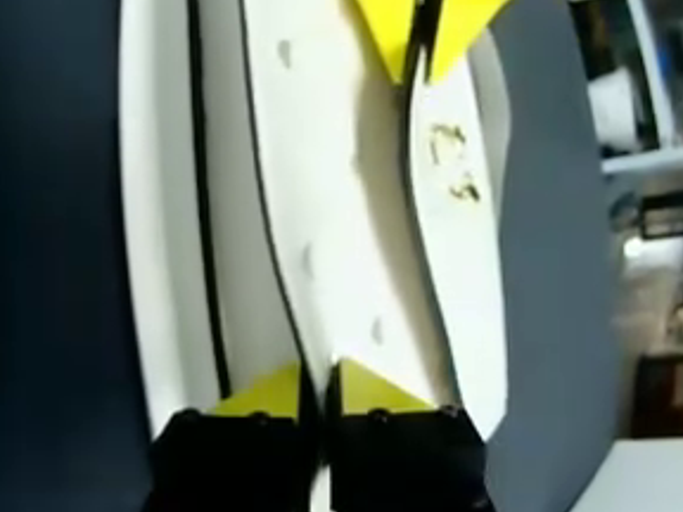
> Estimate depth: the bag @ (328, 176). A rough figure will do. Answer in a sentence.
The bag @ (328, 176) sits about 12cm away.
> Not the pixel distance, the real one: how far is the point at (662, 162) from the point at (539, 292)? A rough figure will do. Answer in a sentence.
It's about 203cm.
> How far does the point at (48, 276) lie from the point of view of this shot? A rough figure will do. Tell me briefly.
Estimated at 12cm.
> Please identify which of the point at (503, 461) and the point at (539, 292) is nearest the camera. Tell me briefly.
The point at (503, 461).
